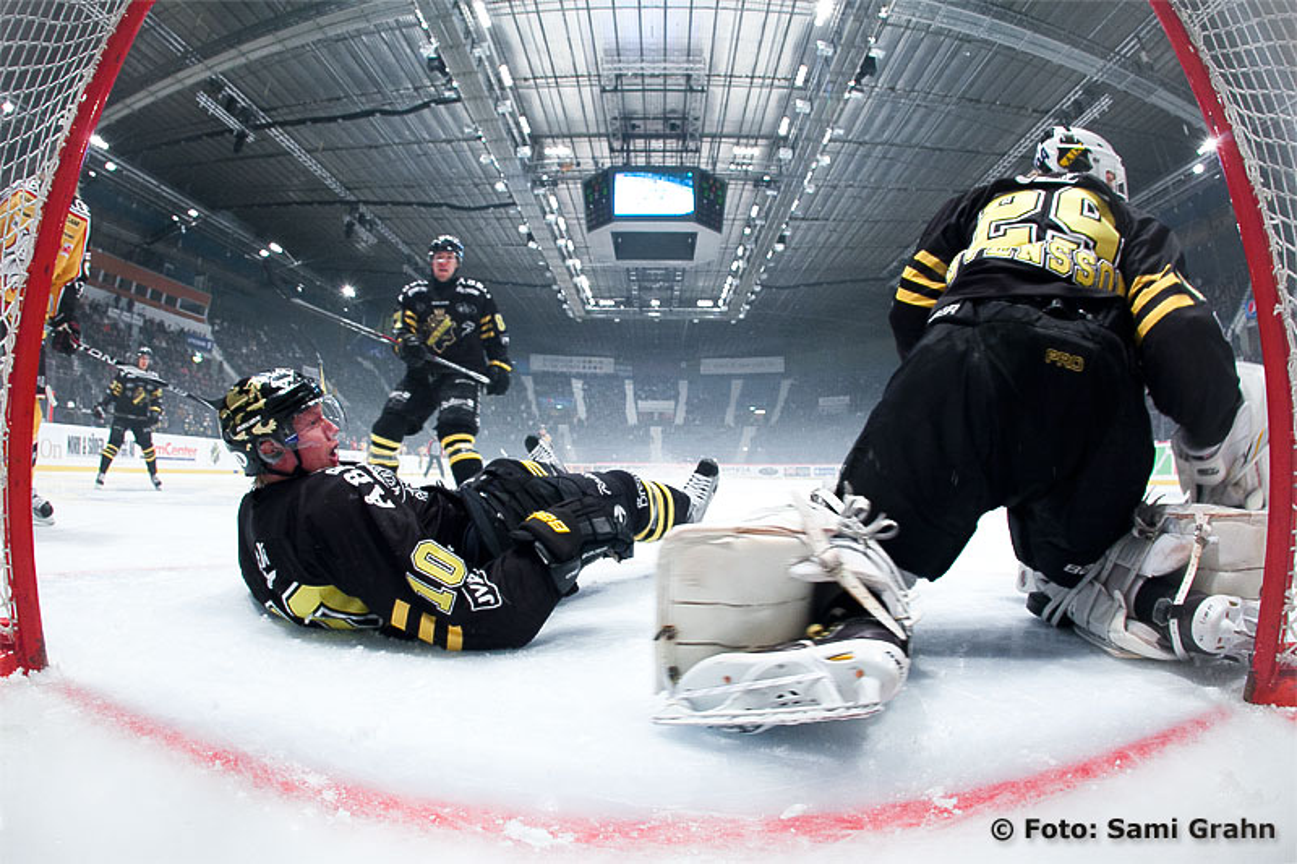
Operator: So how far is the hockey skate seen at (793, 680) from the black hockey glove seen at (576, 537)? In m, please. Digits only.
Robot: 0.75
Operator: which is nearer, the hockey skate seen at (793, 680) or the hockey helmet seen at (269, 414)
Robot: hockey skate
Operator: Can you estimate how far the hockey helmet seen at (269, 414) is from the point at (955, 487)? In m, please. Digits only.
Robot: 1.36
